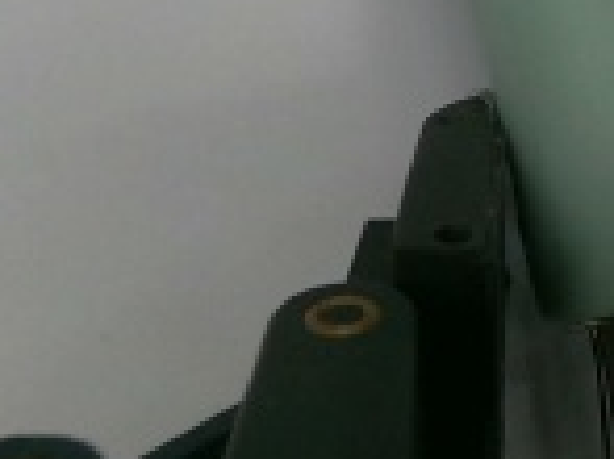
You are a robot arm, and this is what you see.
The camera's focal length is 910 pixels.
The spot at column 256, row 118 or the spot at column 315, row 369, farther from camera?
The spot at column 256, row 118 is the farther one.
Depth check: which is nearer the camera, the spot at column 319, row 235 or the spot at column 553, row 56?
It looks like the spot at column 553, row 56 is nearer.
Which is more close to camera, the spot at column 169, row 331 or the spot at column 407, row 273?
The spot at column 407, row 273, by the look of it.
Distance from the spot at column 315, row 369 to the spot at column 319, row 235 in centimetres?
Somewhere around 4.7 centimetres.
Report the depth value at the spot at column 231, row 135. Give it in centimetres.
Close to 11.6 centimetres.
